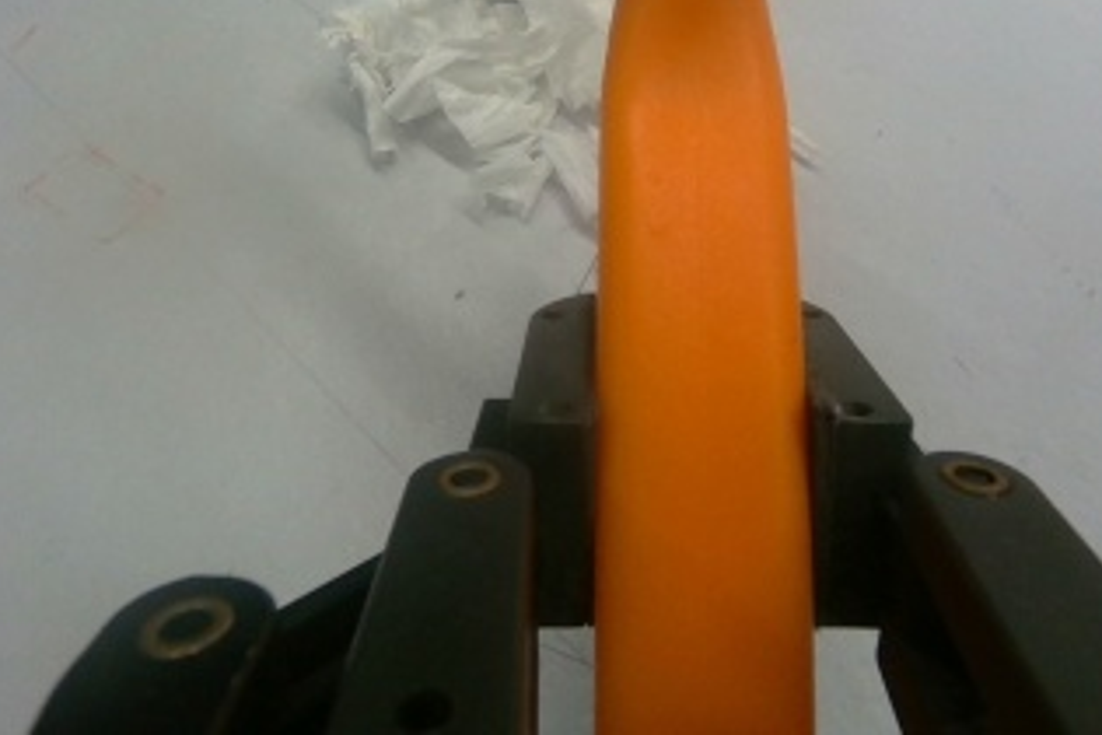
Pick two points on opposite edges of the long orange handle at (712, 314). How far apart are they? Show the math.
Real span ≈ 2.2 cm
Edge pixels: (599, 314), (799, 314)
Apparent span = 799 - 599 = 200 px
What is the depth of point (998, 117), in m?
0.247
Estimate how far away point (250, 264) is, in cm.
22.7
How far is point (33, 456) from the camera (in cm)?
19.8
